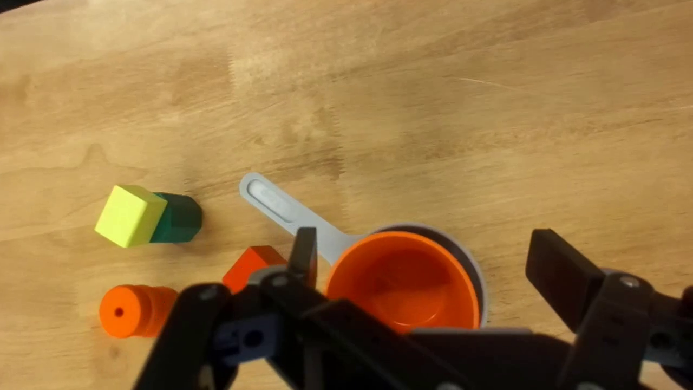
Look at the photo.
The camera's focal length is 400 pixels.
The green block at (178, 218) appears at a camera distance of 294 millimetres.
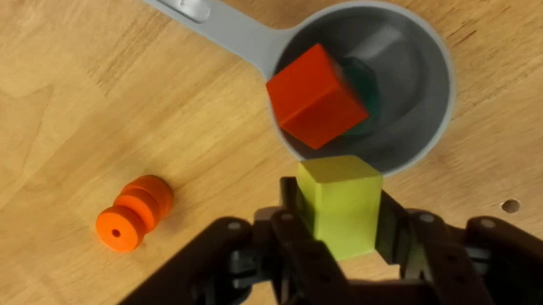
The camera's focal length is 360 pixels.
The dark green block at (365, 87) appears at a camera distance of 202 millimetres.
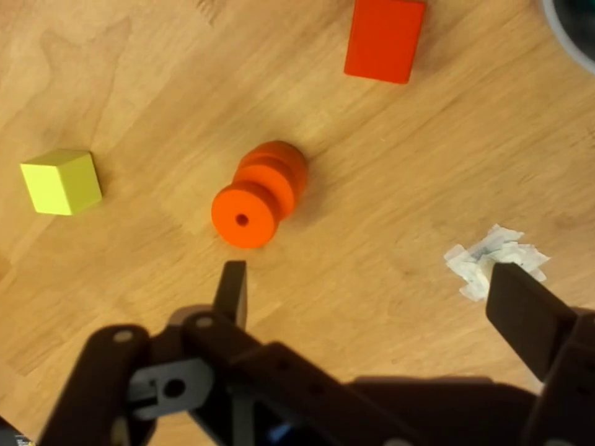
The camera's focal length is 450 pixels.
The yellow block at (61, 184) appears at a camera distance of 277 millimetres.
